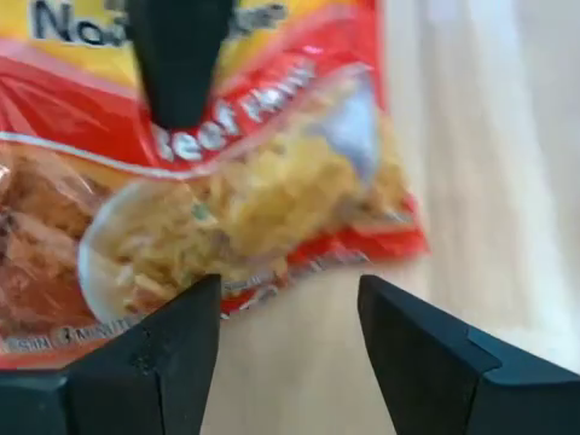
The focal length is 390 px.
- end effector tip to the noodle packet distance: 54 mm
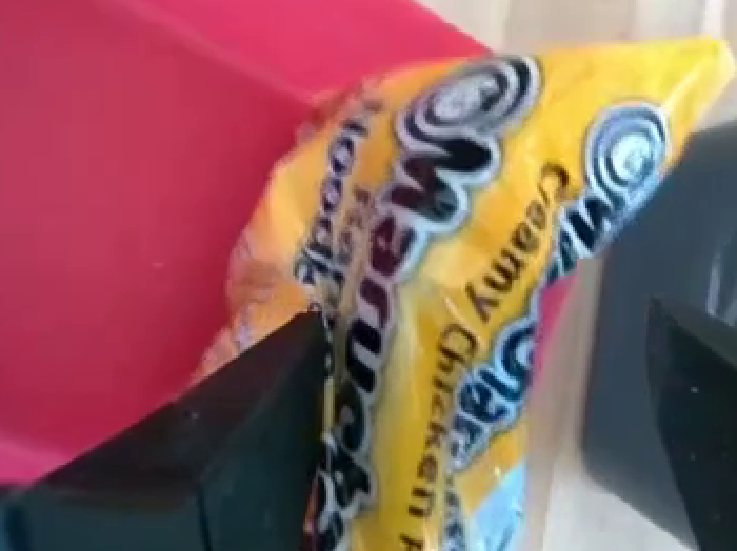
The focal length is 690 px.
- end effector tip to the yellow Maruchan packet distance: 34 mm
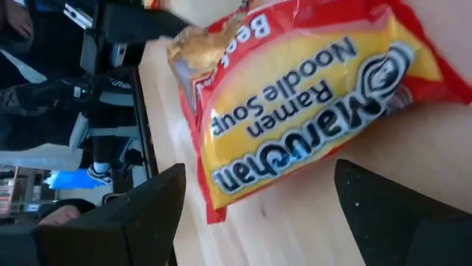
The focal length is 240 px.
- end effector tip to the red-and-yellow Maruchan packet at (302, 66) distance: 50 mm
